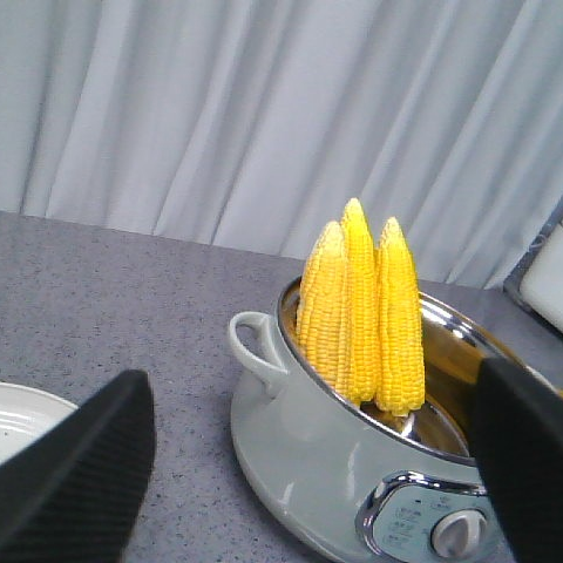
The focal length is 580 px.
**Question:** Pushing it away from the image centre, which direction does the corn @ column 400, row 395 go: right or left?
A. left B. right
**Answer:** B. right

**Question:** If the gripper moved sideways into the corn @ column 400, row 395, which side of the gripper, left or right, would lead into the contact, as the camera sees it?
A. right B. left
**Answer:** A. right

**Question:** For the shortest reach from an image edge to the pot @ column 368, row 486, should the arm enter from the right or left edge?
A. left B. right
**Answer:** B. right

